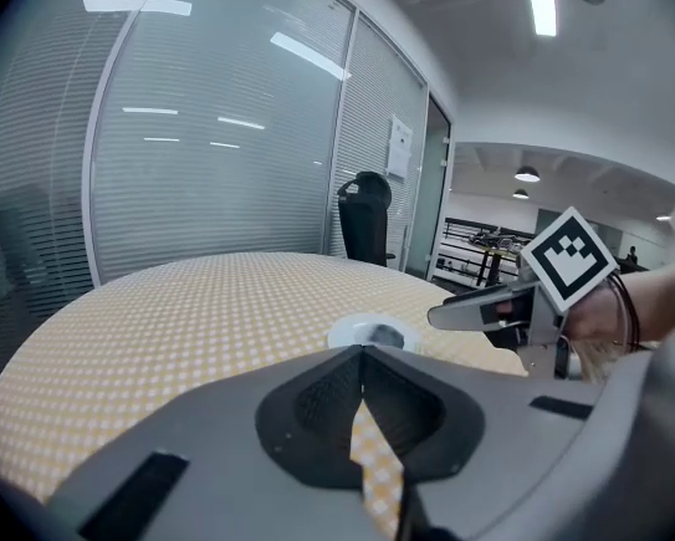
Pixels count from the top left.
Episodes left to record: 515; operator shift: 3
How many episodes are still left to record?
515 episodes
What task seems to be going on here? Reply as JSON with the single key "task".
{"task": "using grippers to handle something at a white dish on a table"}
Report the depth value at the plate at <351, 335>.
The distance between the lens and the plate at <351, 335> is 0.290 m.
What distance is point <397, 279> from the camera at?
The depth at point <397, 279> is 0.565 m.
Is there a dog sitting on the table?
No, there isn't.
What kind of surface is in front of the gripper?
It is a table covered with a yellow and white checked tablecloth.
